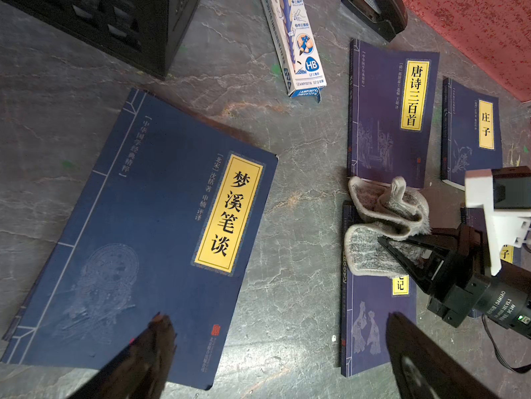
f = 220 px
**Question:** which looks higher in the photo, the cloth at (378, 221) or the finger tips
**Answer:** The cloth at (378, 221)

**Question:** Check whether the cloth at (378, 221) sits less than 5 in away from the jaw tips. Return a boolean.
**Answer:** False

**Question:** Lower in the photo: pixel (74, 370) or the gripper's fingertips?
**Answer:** Pixel (74, 370)

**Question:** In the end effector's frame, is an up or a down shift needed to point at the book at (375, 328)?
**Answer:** Down

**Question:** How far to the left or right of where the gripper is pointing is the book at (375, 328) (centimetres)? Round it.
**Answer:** Right by 12 cm

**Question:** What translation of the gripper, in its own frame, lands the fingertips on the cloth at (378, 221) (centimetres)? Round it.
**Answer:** Right by 12 cm / down by 6 cm / forward by 17 cm

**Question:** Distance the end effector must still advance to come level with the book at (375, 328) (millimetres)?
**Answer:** About 123 mm

